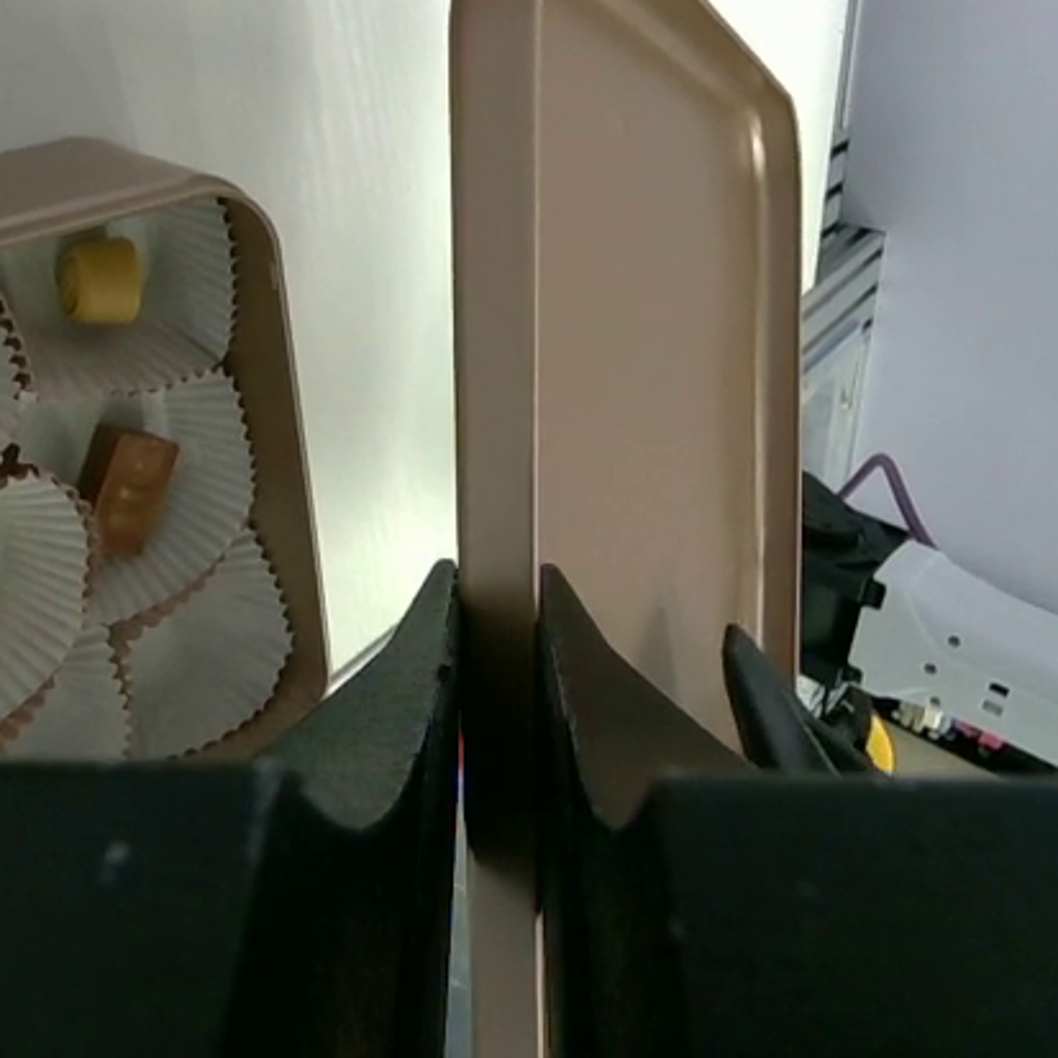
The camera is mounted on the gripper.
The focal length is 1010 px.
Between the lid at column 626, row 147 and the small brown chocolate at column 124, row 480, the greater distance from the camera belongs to the small brown chocolate.
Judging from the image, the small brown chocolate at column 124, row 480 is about 4 centimeters long.
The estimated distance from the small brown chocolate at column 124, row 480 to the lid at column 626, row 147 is 18 centimeters.
